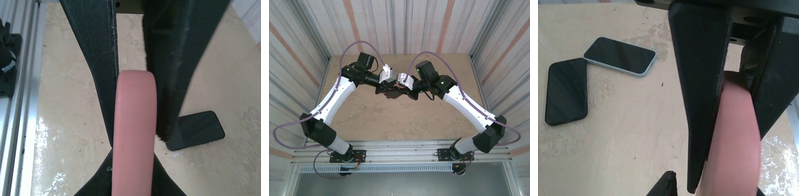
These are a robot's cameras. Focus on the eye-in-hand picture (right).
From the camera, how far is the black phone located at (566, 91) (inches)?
Relative to the camera, the black phone located at (566, 91) sits at a depth of 19in.
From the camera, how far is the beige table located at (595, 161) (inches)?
Relative to the camera, the beige table located at (595, 161) sits at a depth of 16in.
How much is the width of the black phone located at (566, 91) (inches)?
The estimated width of the black phone located at (566, 91) is 3in.
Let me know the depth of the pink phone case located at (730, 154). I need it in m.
Relative to the camera, the pink phone case located at (730, 154) sits at a depth of 0.06m.
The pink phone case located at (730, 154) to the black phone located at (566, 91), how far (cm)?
The estimated distance from the black phone located at (566, 91) to the pink phone case located at (730, 154) is 49cm.
